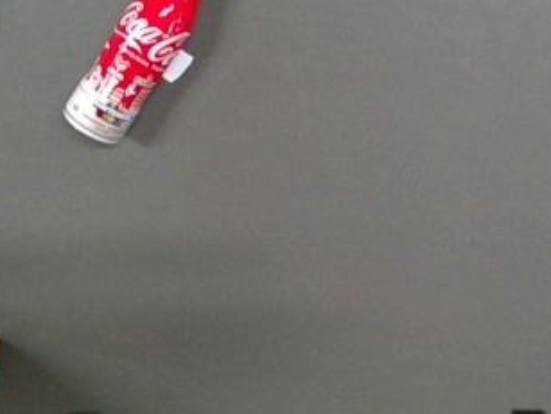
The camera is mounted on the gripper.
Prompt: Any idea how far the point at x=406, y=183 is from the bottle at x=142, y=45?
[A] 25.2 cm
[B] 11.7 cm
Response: A

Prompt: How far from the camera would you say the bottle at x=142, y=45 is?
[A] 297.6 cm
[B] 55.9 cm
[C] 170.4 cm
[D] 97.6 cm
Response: B

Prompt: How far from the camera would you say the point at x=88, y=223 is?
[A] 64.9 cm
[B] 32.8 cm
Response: A

